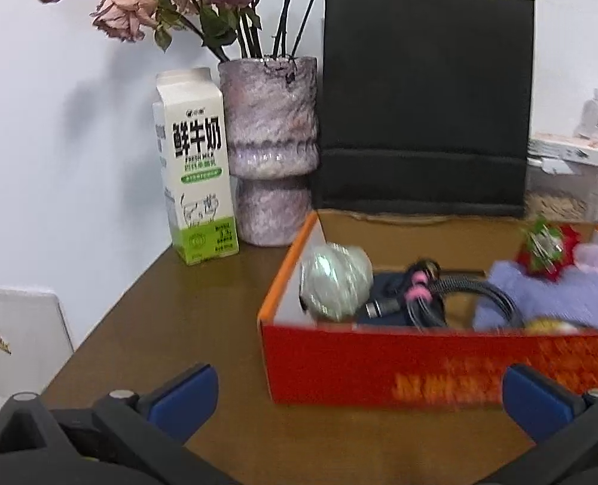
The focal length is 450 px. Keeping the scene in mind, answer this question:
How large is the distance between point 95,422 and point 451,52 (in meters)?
0.508

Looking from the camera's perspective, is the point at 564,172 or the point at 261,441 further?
the point at 564,172

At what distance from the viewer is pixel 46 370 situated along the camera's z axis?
0.901 m

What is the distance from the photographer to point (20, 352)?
89.6 centimetres

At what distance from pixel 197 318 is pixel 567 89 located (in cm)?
59.1

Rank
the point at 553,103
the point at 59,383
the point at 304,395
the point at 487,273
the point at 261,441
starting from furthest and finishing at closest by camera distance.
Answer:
the point at 553,103 > the point at 487,273 > the point at 59,383 > the point at 304,395 > the point at 261,441

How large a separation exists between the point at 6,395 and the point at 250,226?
0.947 meters

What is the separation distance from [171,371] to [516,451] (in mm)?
270

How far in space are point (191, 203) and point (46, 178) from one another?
1.333 ft

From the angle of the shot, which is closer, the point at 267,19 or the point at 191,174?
the point at 191,174

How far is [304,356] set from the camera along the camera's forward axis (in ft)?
0.925

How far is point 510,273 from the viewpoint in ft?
1.178

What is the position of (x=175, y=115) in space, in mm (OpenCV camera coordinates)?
(-143, -144, 483)

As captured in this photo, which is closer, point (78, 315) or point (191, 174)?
point (191, 174)

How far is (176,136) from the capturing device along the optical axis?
49.1 centimetres

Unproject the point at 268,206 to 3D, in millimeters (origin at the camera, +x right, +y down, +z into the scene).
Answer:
(-39, -46, 567)

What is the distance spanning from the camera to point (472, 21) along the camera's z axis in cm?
44.4

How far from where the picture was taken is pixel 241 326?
1.346 ft

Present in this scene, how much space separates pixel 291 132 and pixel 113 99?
34.1cm

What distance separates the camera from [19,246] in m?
0.797

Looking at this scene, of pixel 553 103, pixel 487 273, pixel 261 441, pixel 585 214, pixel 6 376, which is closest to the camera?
pixel 261 441

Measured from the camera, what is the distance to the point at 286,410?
0.302m

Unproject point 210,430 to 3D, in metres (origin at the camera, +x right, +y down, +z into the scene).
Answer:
(-0.064, 0.128, 0.286)
